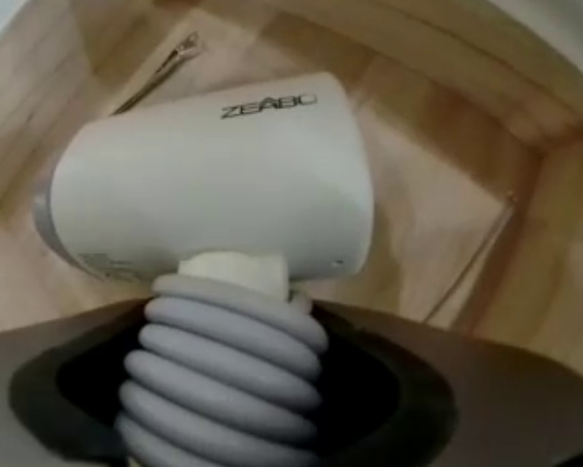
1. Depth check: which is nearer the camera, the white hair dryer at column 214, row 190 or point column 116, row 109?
the white hair dryer at column 214, row 190
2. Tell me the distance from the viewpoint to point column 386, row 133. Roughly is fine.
137 mm
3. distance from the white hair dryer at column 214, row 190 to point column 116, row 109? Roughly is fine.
139 mm
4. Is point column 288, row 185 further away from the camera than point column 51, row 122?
no
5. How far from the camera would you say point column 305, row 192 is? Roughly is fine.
70 mm
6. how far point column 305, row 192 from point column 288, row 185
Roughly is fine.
5 mm
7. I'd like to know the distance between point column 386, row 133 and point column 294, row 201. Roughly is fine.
93 mm
